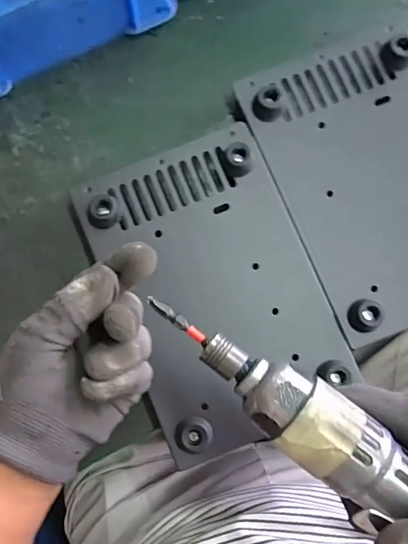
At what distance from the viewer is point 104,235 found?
34.4 cm

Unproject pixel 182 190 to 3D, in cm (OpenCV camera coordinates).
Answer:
(-1.8, -6.1, 35.9)

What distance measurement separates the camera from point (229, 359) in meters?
0.228

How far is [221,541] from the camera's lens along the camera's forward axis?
12.54 inches

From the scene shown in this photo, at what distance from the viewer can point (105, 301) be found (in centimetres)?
23.8

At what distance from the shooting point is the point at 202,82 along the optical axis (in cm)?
39.5

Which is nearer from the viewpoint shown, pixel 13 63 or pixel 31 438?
pixel 31 438

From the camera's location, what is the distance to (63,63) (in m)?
0.392

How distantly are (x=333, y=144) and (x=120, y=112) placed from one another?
0.174 metres

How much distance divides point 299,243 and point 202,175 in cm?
9.2

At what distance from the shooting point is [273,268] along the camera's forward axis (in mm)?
344

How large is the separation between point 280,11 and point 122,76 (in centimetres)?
14.4

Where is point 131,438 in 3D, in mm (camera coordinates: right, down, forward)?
(-55, 127, 324)

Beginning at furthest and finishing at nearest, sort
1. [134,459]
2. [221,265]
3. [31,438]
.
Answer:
1. [134,459]
2. [221,265]
3. [31,438]

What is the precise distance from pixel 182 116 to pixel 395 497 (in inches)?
12.45

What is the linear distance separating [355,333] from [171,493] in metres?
0.234

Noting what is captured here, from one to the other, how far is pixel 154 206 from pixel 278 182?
0.097m

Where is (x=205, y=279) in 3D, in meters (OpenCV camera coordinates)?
(0.000, 0.008, 0.346)

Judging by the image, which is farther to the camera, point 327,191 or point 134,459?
point 134,459

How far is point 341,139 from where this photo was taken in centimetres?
37.4

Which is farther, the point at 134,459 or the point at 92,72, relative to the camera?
the point at 134,459

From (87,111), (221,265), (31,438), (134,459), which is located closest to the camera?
(31,438)

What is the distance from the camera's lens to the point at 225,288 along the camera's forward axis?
0.344m
